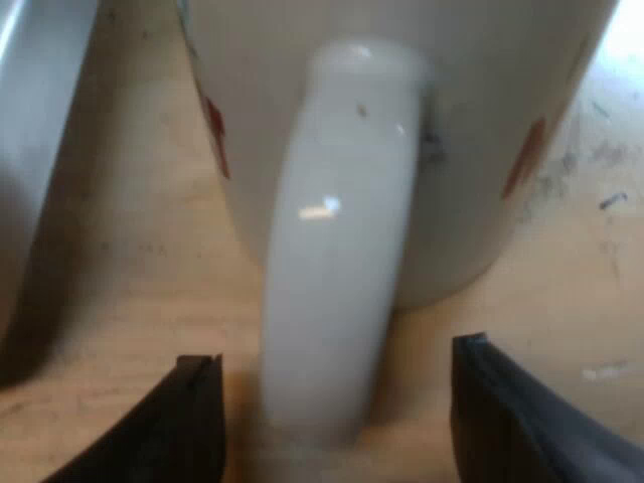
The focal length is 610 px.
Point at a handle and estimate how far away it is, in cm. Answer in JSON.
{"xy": [338, 233], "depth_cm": 7.3}
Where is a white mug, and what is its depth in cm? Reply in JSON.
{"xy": [383, 128], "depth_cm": 7.9}
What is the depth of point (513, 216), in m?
0.148
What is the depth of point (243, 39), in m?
0.093
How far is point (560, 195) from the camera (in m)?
0.179
